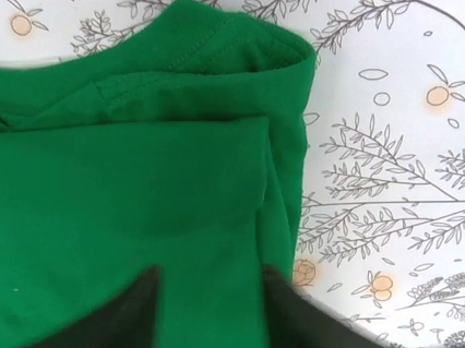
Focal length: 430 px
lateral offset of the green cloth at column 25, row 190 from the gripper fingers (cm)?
left by 7.9
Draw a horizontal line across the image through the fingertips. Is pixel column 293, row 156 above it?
yes
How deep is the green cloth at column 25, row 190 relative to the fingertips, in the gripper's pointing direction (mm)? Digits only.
45
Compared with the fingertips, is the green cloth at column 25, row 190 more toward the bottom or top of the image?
top
